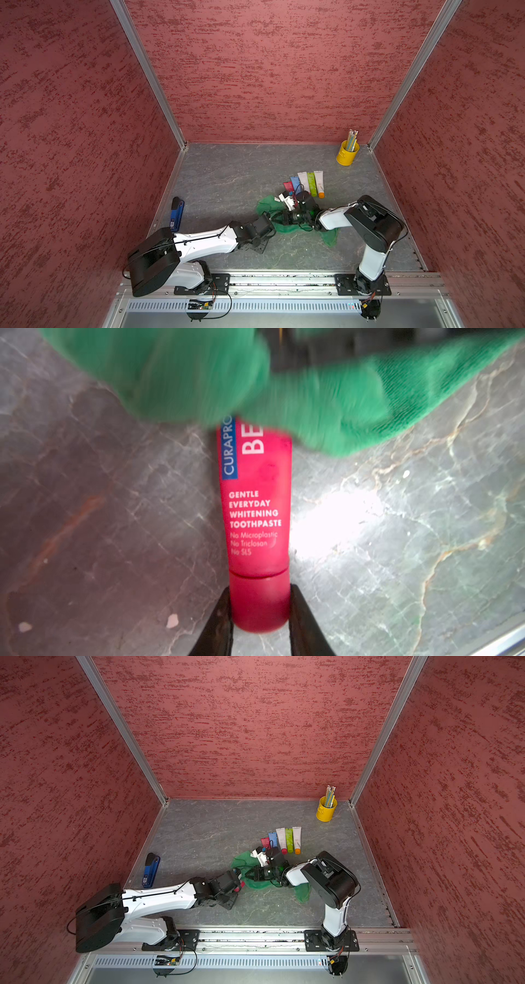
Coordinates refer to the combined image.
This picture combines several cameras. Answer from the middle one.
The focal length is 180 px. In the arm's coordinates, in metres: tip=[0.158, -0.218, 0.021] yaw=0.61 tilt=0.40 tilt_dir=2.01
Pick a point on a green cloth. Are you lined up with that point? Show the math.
Green cloth: pixel (326, 413)
Where the gripper would land: (261, 594)
Gap right in the image ≈ 0.032 m
Gap up in the image ≈ 0.085 m
Image right, in the arm's axes = (cos(yaw), sin(yaw)) = (cos(0.61), sin(0.61)) = (0.820, 0.573)
Image up, in the arm's axes = (-sin(yaw), cos(yaw)) = (-0.573, 0.820)
Move = gap right × image right + gap up × image up = 0.032 × (0.820, 0.573) + 0.085 × (-0.573, 0.820) = (-0.022, 0.088) m
New position = tip + move = (0.158, -0.218) + (-0.022, 0.088) = (0.136, -0.130) m
Length of the move = √((-0.022)² + 0.088²) = 0.091 m
Lined up (within 0.02 m)? 0.091 ≥ 0.02, so no
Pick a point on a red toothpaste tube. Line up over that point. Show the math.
Red toothpaste tube: pixel (255, 510)
Where the gripper would land: (261, 594)
Gap right in the image ≈ -0.003 m
Gap up in the image ≈ 0.044 m
Image right, in the arm's axes = (cos(yaw), sin(yaw)) = (cos(0.61), sin(0.61)) = (0.820, 0.573)
Image up, in the arm's axes = (-sin(yaw), cos(yaw)) = (-0.573, 0.820)
Move = gap right × image right + gap up × image up = -0.003 × (0.820, 0.573) + 0.044 × (-0.573, 0.820) = (-0.028, 0.034) m
New position = tip + move = (0.158, -0.218) + (-0.028, 0.034) = (0.130, -0.184) m
Length of the move = √((-0.028)² + 0.034²) = 0.044 m
Lined up before moving (within 0.02 m)? 0.044 ≥ 0.02, so no
